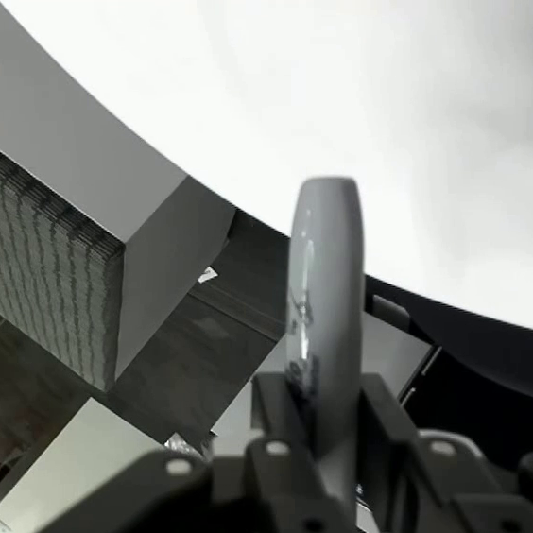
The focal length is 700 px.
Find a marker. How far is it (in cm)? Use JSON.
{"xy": [326, 322], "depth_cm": 15.6}
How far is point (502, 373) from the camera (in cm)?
82.4
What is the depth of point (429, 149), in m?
0.275
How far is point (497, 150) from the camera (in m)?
0.254
